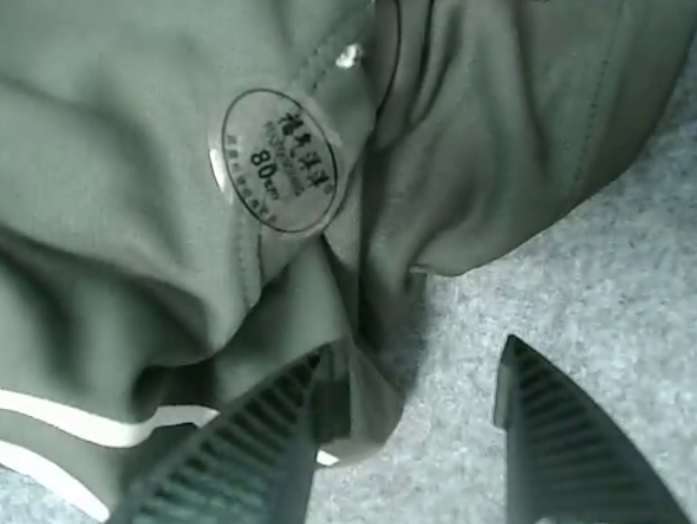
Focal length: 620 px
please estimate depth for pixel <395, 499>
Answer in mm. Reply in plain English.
Looks like 208 millimeters.
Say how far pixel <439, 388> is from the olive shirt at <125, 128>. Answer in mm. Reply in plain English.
That's roughly 120 millimeters.
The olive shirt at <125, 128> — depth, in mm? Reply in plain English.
Approximately 125 millimeters.
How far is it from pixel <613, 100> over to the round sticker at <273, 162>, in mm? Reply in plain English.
About 84 millimeters apart.
